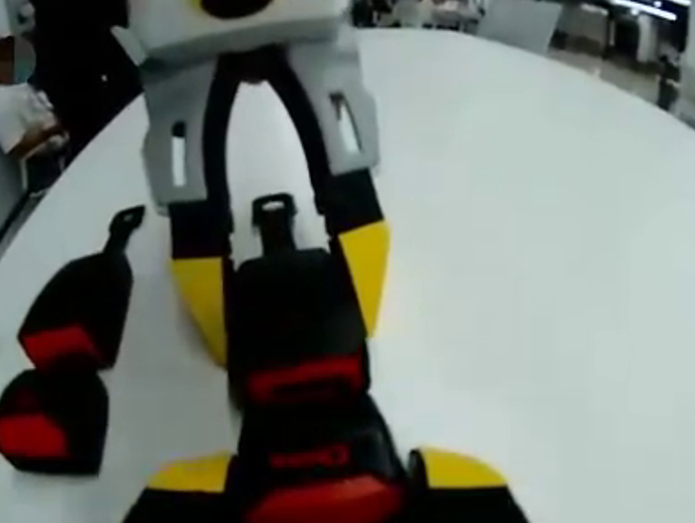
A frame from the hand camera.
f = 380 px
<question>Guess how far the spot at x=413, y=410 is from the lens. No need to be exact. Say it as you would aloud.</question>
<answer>one hundred forty-one millimetres</answer>
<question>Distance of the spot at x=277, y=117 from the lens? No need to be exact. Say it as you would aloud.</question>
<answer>four hundred twenty-four millimetres</answer>
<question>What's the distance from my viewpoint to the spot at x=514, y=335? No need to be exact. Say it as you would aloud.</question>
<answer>one hundred sixty-nine millimetres</answer>
